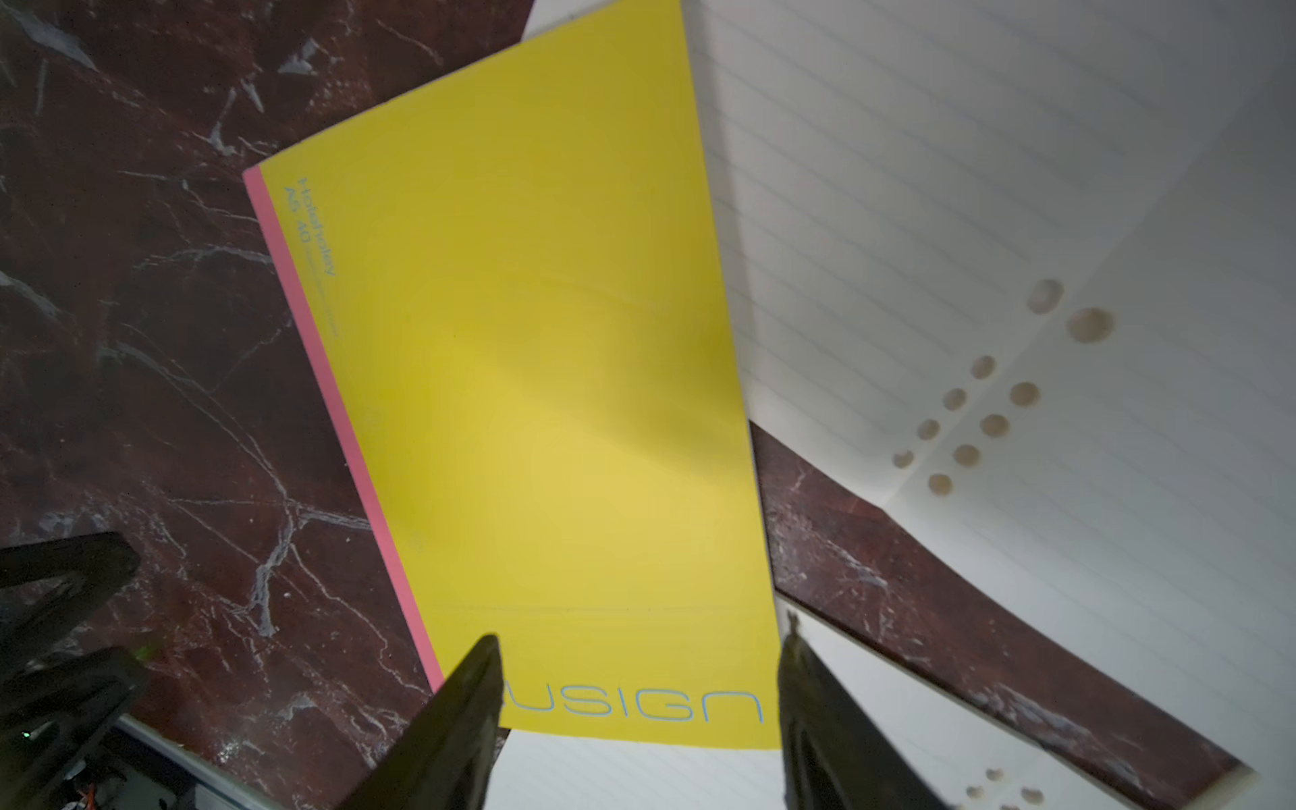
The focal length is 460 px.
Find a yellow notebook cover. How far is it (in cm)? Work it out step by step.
Pixel: (488, 229)
Edge pixels: (459, 71), (565, 733)
Size in pixels = √((565 - 459)² + (733 - 71)²) = 670 px
Real size ≈ 21.6 cm
Distance = focal length · real size / size in pixels = 460 · 21.6 / 670 = 14.8 cm
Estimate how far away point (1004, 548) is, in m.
0.124
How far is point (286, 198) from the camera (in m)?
0.149
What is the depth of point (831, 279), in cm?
11.9
